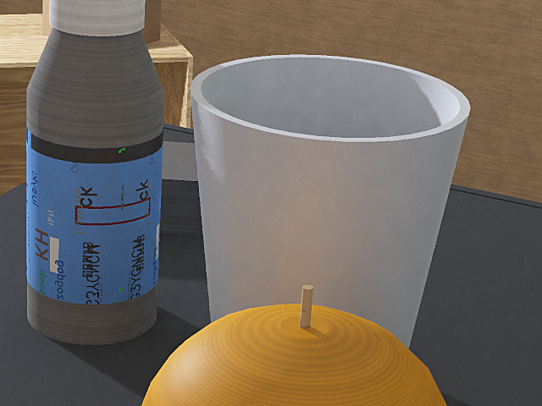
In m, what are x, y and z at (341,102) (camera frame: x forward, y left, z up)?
(0.454, -0.023, 0.032)

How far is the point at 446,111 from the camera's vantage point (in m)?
0.43

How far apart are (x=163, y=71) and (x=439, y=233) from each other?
4.527ft

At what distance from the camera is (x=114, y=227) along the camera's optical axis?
0.46m

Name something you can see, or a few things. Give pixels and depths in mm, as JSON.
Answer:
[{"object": "bottle", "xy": [94, 175], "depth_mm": 447}]

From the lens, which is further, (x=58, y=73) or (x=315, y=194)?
(x=58, y=73)

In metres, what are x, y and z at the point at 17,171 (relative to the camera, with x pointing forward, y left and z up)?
(2.018, 0.361, 0.045)

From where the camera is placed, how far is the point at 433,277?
535 millimetres

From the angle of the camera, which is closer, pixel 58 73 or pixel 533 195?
pixel 58 73

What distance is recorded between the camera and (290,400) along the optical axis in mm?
311

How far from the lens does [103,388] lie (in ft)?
1.45

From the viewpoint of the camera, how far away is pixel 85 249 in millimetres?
456

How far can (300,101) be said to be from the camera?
454mm

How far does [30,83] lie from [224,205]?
89 millimetres

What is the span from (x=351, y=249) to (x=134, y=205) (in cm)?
9.1

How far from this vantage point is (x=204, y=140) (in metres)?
0.40

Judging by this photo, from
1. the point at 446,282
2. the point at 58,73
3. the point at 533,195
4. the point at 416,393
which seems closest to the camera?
the point at 416,393
